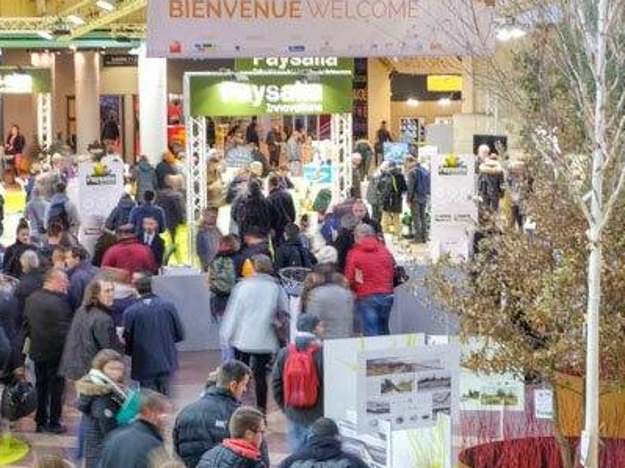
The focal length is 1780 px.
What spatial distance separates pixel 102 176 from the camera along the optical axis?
86.1ft

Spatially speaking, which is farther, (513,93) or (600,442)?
(513,93)

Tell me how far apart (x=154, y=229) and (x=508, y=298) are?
8.51 m

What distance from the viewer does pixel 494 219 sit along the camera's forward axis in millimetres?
11017

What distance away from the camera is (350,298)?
1415 centimetres

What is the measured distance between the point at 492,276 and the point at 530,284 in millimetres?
252

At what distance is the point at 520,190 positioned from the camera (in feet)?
36.9

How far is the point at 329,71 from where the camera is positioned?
2654cm

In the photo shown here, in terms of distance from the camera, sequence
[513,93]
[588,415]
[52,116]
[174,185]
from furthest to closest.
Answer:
[52,116] → [174,185] → [513,93] → [588,415]

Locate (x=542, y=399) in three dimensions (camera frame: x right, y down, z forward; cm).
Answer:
(164, 118, 1263)

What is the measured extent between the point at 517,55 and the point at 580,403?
466 centimetres

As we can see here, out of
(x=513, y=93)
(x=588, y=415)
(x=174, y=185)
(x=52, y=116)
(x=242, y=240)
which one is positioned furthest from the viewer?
(x=52, y=116)

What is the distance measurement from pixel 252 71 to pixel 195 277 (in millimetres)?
7312

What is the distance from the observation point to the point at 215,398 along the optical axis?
31.0ft

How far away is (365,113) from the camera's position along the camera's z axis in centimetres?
5115

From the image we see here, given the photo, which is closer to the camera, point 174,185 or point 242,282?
point 242,282

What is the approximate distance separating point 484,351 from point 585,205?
5.13 feet

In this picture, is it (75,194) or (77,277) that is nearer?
(77,277)

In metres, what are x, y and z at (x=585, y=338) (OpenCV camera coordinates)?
(1.57, 0.61, 10.26)

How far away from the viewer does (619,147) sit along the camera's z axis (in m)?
9.69

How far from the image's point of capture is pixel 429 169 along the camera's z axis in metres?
27.8

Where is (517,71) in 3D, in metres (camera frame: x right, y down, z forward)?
(1.82, -1.44, 15.78)

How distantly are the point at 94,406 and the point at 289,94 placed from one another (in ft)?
54.4
